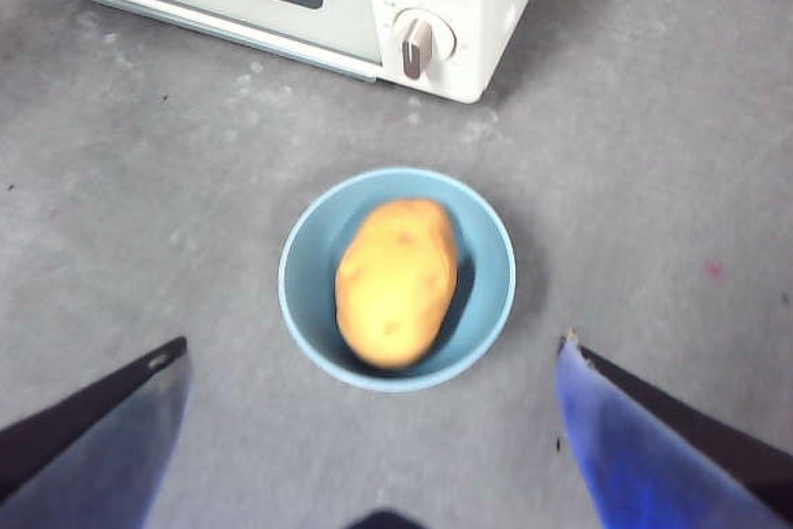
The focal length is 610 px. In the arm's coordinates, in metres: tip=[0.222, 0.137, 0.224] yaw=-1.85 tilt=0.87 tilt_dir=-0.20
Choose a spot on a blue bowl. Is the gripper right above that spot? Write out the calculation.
Blue bowl: at (326, 230)
Going straight down, the gripper lands at: (409, 477)
Error right in the picture ~ -0.043 m
Error up in the picture ~ 0.125 m
Picture right, in the arm's axes = (cos(yaw), sin(yaw)) = (cos(-1.85), sin(-1.85)) = (-0.276, -0.961)
Picture up, in the arm's axes = (-sin(yaw), cos(yaw)) = (0.961, -0.276)
Move = error right * picture right + error up * picture up = -0.043 * (-0.276, -0.961) + 0.125 * (0.961, -0.276) = (0.132, 0.007) m
Target = tip + move = (0.222, 0.137) + (0.132, 0.007) = (0.354, 0.144) m
Distance to move = sqrt(0.132**2 + 0.007**2) = 0.132 m
Lined up (within 0.02 m)? 0.132 >= 0.02, so no
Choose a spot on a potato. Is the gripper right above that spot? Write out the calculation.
Potato: at (398, 267)
Going straight down, the gripper lands at: (409, 477)
Error right in the picture ~ -0.002 m
Error up in the picture ~ 0.093 m
Picture right, in the arm's axes = (cos(yaw), sin(yaw)) = (cos(-1.85), sin(-1.85)) = (-0.276, -0.961)
Picture up, in the arm's axes = (-sin(yaw), cos(yaw)) = (0.961, -0.276)
Move = error right * picture right + error up * picture up = -0.002 * (-0.276, -0.961) + 0.093 * (0.961, -0.276) = (0.090, -0.024) m
Target = tip + move = (0.222, 0.137) + (0.090, -0.024) = (0.312, 0.113) m
Distance to move = sqrt(0.090**2 + (-0.024)**2) = 0.093 m
Lined up (within 0.02 m)? 0.093 >= 0.02, so no
